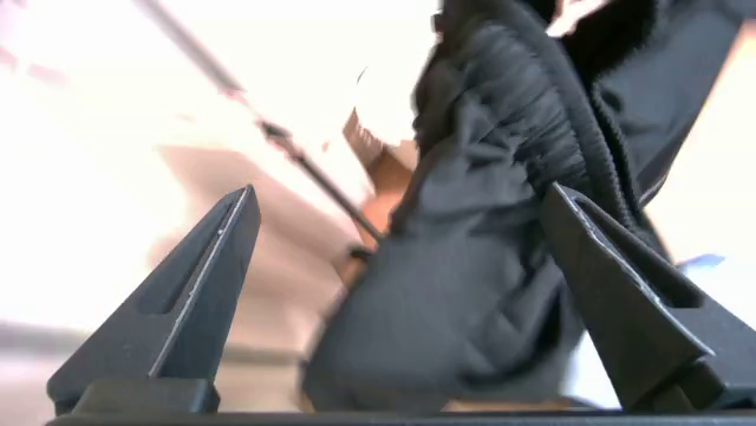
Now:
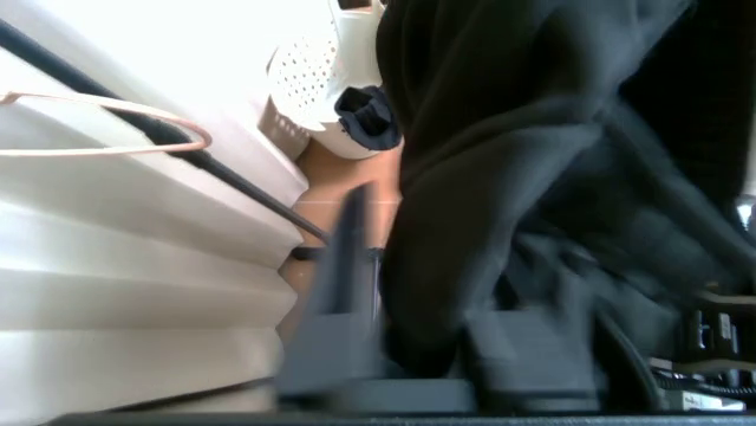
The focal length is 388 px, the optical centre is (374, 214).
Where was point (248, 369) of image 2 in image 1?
[296, 345]
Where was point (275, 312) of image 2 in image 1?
[321, 298]
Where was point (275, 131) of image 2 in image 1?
[355, 138]
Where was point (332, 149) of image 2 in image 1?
[399, 160]
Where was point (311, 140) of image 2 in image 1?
[384, 151]
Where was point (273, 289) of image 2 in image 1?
[325, 278]
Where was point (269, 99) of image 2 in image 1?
[354, 111]
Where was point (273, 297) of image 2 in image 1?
[323, 285]
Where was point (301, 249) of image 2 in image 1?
[357, 248]
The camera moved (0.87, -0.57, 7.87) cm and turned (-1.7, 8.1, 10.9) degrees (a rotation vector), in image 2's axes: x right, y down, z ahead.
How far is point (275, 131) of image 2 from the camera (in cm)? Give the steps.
In image 1: (355, 138)
Lens distortion: small
With the camera's turn undone = (355, 138) rotated by (1.7, -8.1, -10.9) degrees = (284, 135)
Disparity in x = 284 - 275 = 9 px, too small to triangulate
Depth: about 117.2 cm
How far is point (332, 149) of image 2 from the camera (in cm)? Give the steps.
In image 1: (399, 160)
Lens distortion: small
With the camera's turn undone = (399, 160) rotated by (1.7, -8.1, -10.9) degrees = (333, 150)
Disparity in x = 333 - 332 = 1 px, too small to triangulate
Depth: about 124.1 cm
